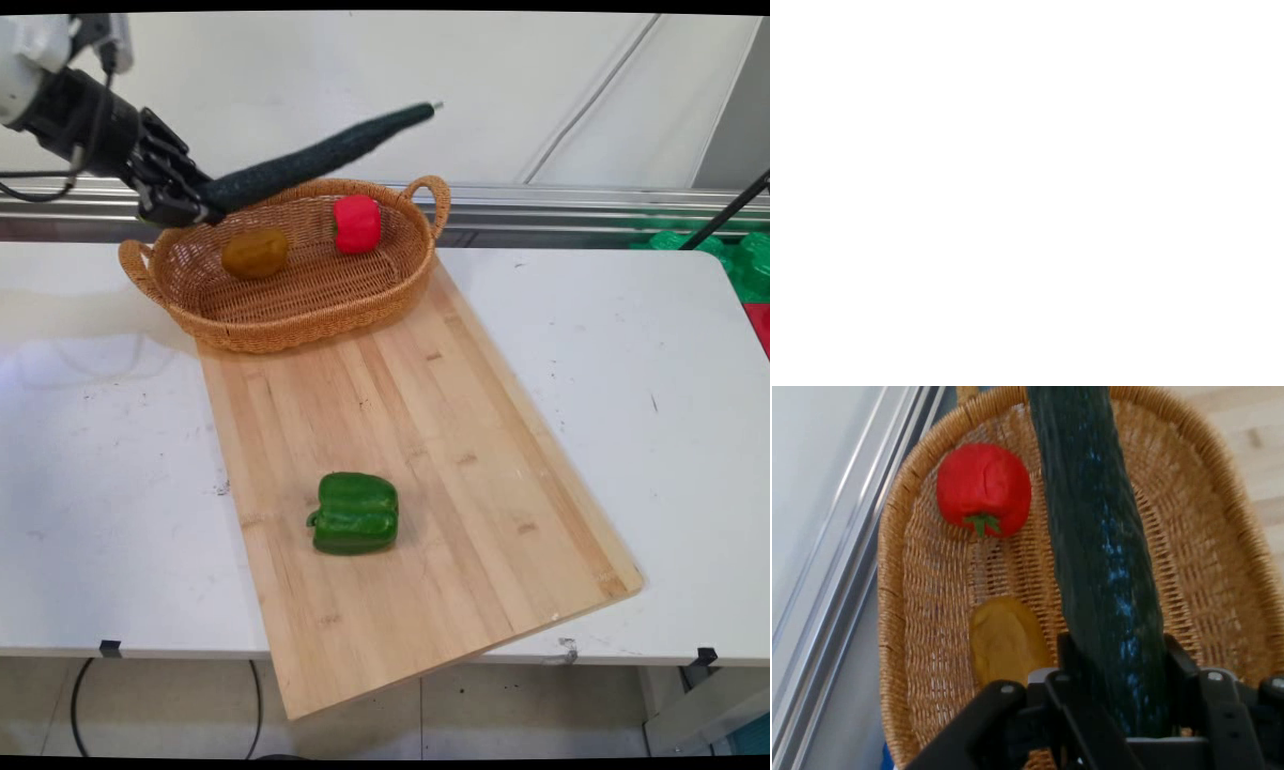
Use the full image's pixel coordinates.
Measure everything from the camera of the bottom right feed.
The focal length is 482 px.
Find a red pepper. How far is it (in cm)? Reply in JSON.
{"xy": [982, 488], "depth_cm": 36.2}
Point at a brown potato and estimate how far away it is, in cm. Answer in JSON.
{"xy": [1004, 642], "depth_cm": 31.9}
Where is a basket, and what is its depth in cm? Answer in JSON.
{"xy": [900, 594], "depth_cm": 35.9}
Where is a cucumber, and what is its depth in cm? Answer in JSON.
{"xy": [1100, 553], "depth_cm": 15.5}
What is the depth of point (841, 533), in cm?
49.0
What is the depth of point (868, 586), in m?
0.50
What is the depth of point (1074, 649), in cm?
16.3
